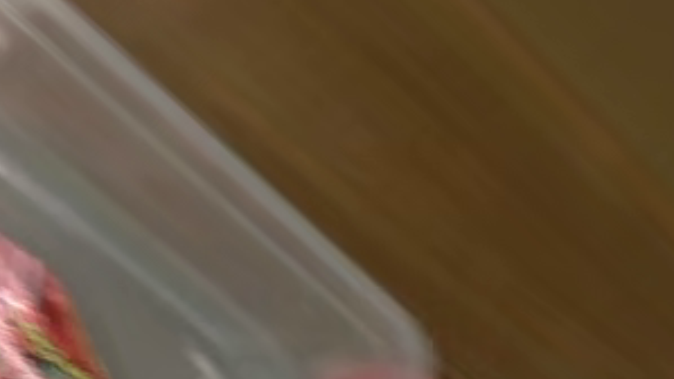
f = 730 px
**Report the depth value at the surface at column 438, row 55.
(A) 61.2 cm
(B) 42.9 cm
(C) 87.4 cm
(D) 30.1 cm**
B

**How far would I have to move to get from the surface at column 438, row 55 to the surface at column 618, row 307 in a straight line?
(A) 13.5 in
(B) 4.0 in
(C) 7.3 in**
C

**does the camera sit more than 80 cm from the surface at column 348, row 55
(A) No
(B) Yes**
A

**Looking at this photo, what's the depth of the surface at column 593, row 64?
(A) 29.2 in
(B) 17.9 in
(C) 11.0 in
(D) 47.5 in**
B

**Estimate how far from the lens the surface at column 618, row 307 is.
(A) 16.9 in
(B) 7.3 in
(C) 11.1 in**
A

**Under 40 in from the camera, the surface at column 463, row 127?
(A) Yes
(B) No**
A

